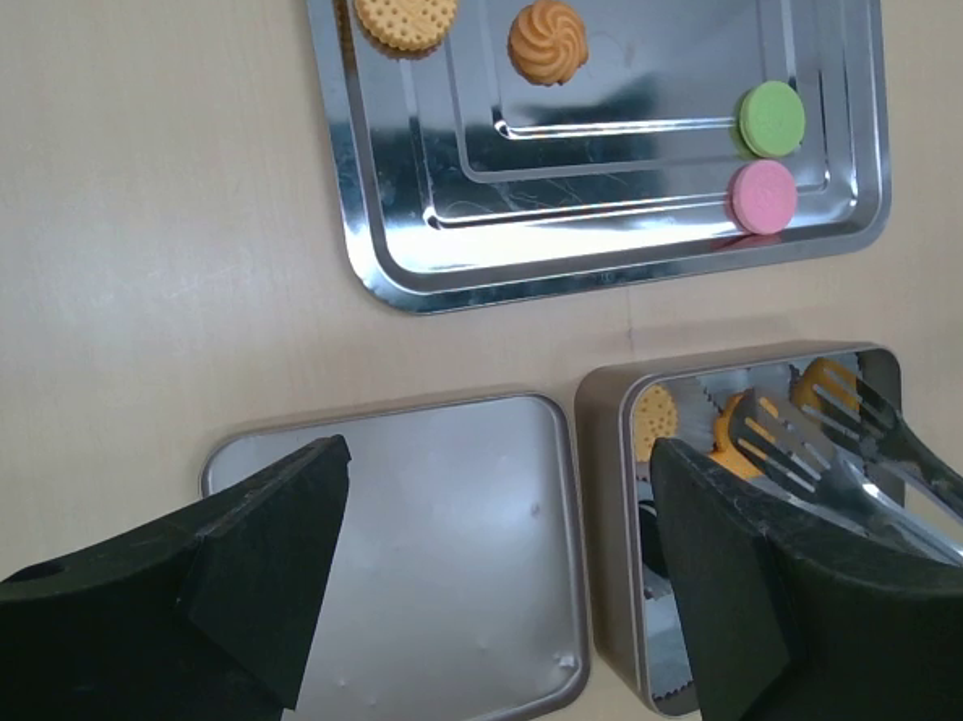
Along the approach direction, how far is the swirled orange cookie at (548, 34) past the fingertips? About 25.7 centimeters
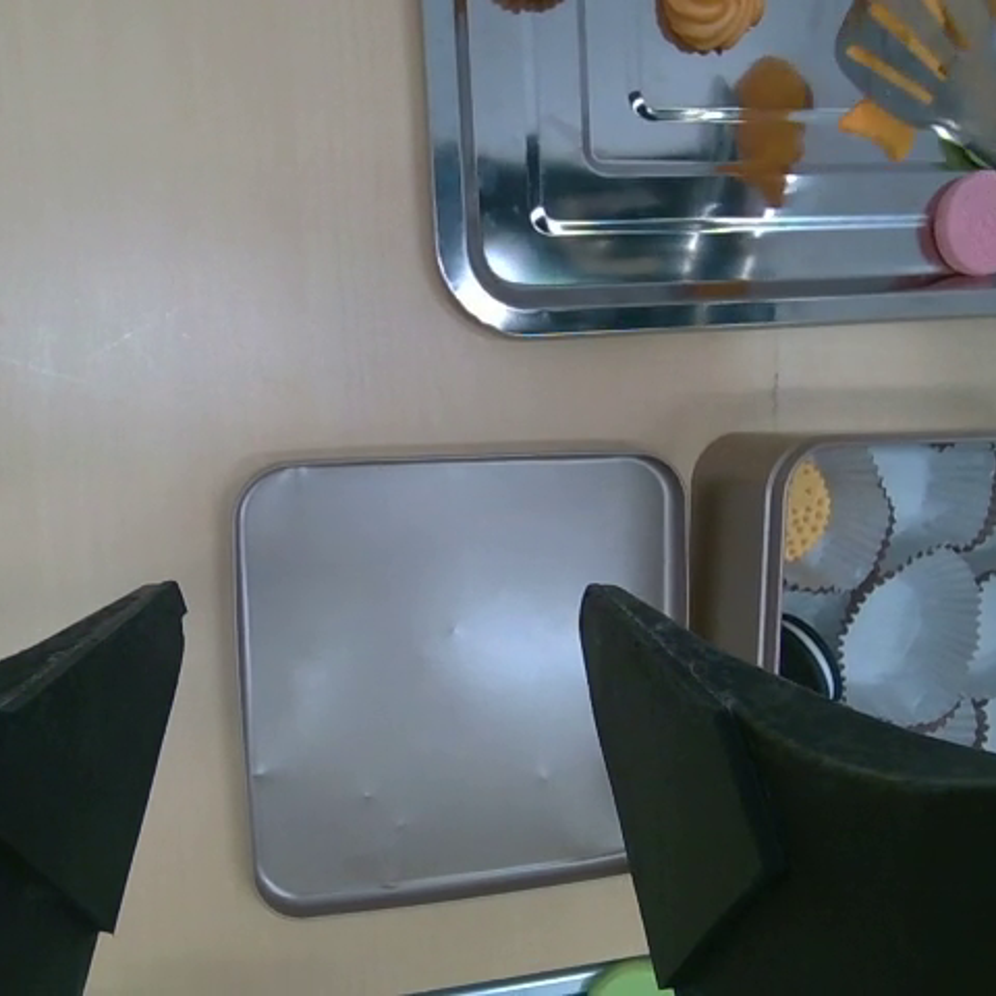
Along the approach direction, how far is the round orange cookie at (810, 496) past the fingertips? About 13.9 centimeters
